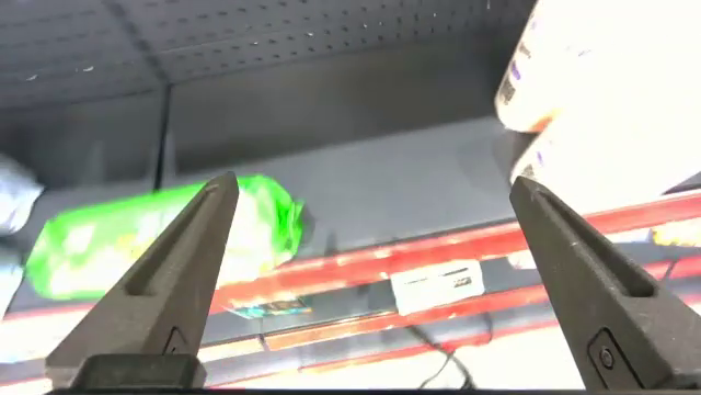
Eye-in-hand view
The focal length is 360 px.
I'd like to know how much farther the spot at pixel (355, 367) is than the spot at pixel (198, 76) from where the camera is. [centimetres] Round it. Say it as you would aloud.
Fifty-four centimetres.
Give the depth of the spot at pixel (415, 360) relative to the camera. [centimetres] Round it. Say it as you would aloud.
One hundred five centimetres.
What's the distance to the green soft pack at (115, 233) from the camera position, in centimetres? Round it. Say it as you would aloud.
Thirty centimetres.
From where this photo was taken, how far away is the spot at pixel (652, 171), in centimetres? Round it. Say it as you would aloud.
Twenty-eight centimetres.
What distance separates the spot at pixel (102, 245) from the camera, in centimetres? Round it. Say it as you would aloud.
Twenty-nine centimetres.
